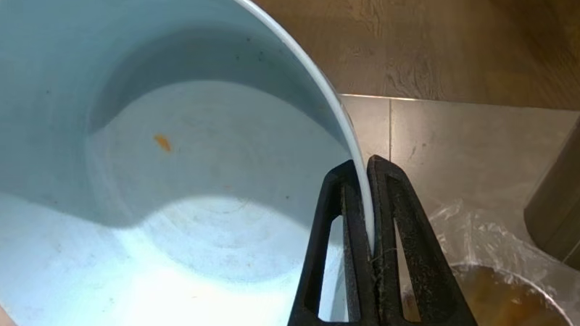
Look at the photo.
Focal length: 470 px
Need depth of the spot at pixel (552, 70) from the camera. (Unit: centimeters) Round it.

125 centimeters

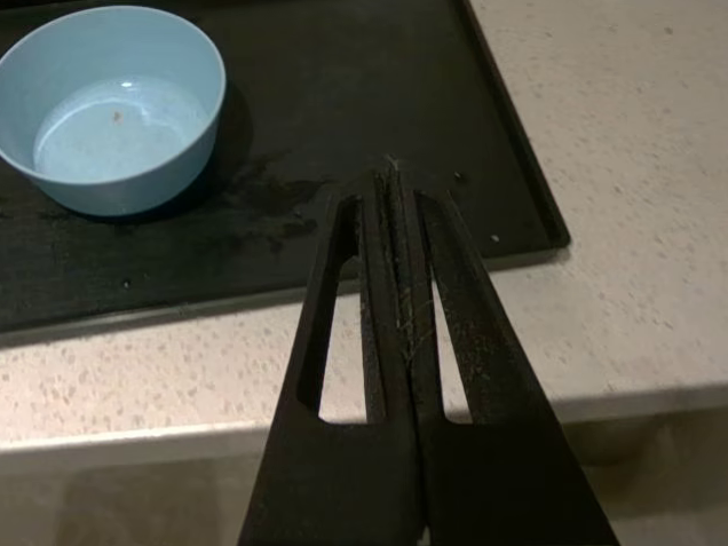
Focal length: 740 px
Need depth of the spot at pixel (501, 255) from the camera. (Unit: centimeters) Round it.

38 centimeters

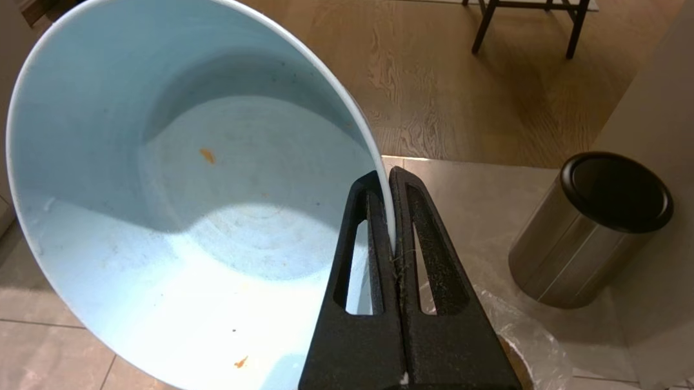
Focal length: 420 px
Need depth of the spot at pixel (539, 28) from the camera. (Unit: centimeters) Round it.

184 centimeters

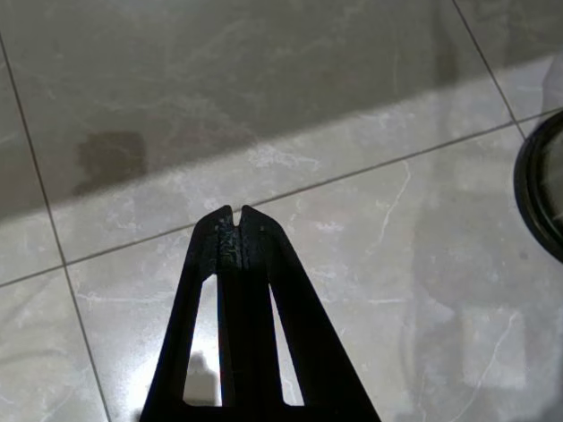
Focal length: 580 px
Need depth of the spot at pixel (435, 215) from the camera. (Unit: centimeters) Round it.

76 centimeters

